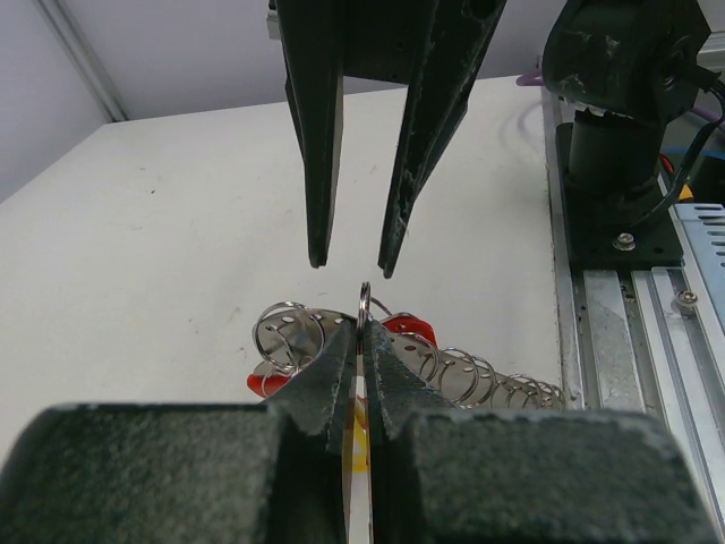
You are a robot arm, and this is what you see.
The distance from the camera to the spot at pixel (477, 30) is 11 cm.
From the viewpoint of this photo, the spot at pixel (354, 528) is 10 cm away.
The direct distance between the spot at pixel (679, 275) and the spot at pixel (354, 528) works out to 29 cm.
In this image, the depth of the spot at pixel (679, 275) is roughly 29 cm.
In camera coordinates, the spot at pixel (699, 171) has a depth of 36 cm.
